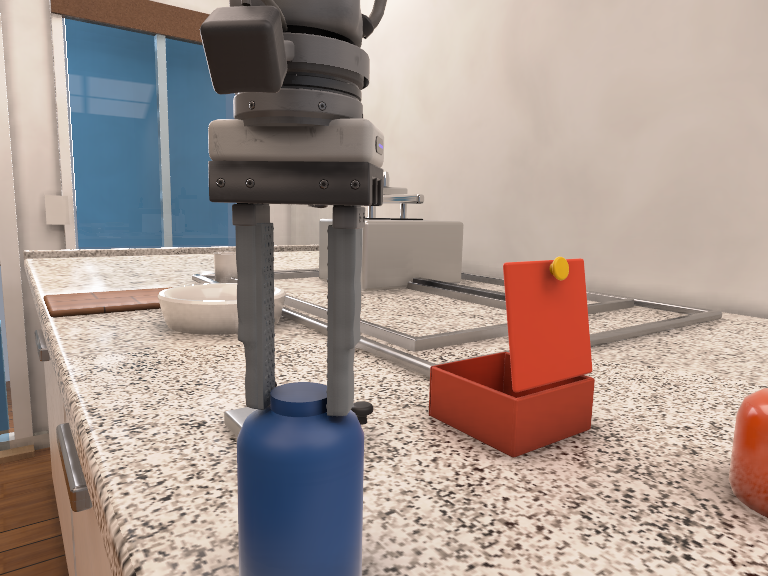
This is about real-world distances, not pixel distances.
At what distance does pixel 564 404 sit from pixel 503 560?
0.679ft

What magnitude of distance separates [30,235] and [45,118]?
1.731 ft

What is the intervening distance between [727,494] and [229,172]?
443 millimetres

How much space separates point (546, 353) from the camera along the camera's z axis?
49.0cm

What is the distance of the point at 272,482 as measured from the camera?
0.262m

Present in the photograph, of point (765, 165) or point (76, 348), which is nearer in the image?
point (76, 348)

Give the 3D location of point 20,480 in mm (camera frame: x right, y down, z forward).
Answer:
(-1514, 802, 2196)

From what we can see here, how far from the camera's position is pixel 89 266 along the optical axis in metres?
1.841

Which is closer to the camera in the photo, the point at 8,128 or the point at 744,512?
the point at 744,512

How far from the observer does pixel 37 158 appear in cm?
235.8

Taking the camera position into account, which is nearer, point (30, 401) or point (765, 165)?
point (765, 165)

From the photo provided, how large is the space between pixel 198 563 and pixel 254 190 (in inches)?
9.14

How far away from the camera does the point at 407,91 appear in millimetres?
2147

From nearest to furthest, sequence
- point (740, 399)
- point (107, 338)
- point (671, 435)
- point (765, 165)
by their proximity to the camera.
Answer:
point (671, 435)
point (740, 399)
point (107, 338)
point (765, 165)

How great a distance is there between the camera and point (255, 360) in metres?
0.279

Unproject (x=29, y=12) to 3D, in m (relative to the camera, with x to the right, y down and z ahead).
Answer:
(-1.529, -1.188, 2.274)

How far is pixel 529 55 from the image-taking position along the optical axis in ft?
5.401

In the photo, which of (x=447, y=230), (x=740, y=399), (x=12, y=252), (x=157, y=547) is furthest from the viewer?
(x=12, y=252)

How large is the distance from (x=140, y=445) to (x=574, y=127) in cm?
144.4

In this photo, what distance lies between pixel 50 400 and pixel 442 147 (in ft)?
5.377

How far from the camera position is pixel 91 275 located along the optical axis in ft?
5.286

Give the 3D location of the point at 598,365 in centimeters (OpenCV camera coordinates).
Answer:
(31.4, 11.3, 77.1)

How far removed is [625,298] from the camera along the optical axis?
127.9cm
